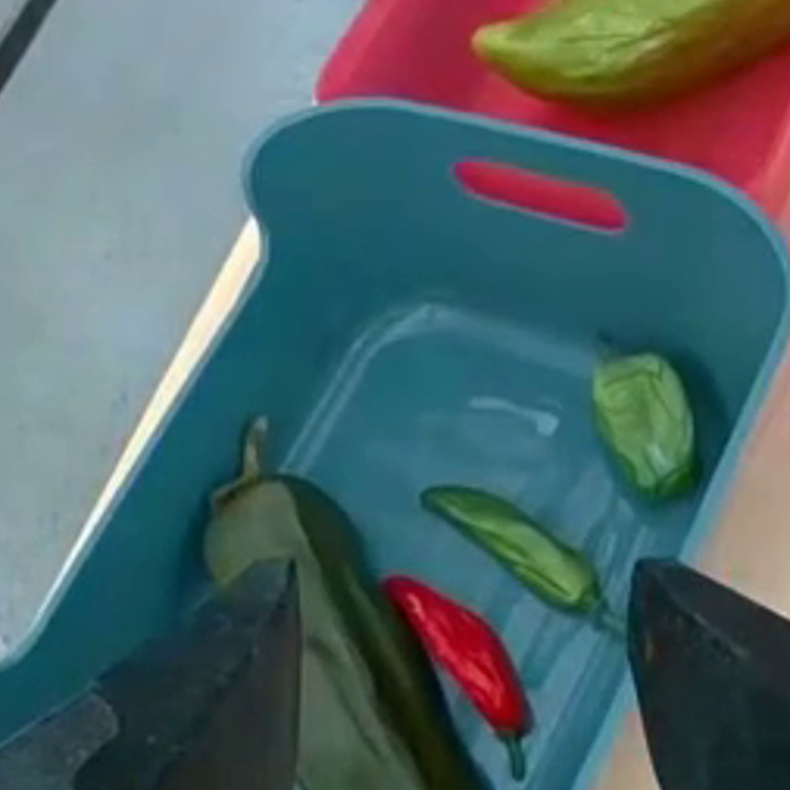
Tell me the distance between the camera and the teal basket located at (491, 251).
About 27.9 cm
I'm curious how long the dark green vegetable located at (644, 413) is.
About 3.8 cm
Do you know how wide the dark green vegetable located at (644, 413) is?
About 2.3 cm
